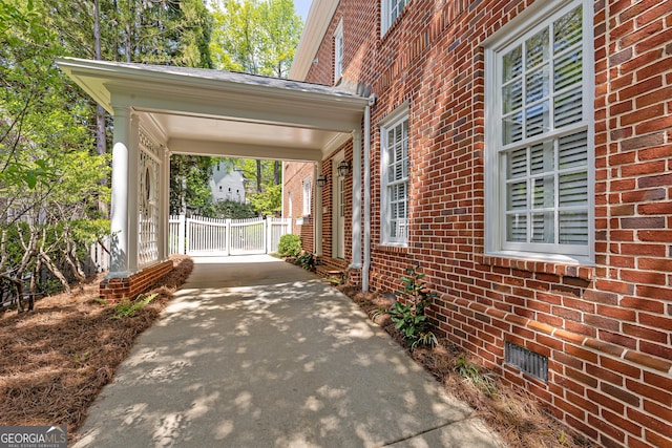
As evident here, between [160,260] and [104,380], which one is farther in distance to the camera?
[160,260]

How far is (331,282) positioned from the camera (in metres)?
5.64

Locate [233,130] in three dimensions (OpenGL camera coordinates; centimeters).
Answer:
(-211, 193, -629)

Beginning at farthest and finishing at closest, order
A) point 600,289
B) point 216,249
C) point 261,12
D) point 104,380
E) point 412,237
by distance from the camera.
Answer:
point 261,12 → point 216,249 → point 412,237 → point 104,380 → point 600,289

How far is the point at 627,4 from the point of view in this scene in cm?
160

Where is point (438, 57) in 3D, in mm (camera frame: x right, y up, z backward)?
(1067, 1740, -3174)

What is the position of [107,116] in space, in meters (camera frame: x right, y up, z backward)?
(-7.48, 3.51, -9.97)

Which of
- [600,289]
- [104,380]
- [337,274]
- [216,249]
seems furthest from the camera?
[216,249]

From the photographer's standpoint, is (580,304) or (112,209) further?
(112,209)

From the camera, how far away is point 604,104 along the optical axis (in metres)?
1.69

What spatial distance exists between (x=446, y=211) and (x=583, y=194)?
116 centimetres

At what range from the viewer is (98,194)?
21.5 ft

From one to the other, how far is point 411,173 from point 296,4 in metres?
18.1

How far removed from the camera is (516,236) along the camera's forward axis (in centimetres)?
240

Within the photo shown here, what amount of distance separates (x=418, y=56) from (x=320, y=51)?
5.87 metres

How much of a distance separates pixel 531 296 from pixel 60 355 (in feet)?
12.4

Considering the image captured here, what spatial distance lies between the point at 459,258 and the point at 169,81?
14.0 feet

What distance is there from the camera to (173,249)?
1089 centimetres

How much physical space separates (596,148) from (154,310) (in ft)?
15.1

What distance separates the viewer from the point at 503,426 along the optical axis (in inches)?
70.8

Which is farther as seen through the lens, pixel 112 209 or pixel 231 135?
pixel 231 135

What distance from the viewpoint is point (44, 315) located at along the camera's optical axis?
140 inches

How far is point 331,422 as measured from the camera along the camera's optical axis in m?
1.88
